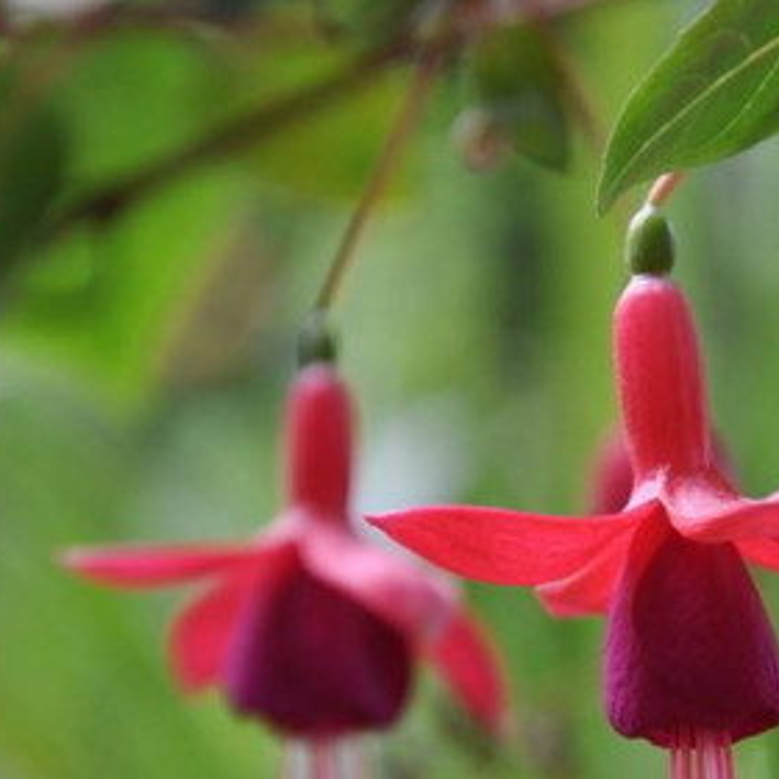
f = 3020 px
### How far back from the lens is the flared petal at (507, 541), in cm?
around 22.7 centimeters

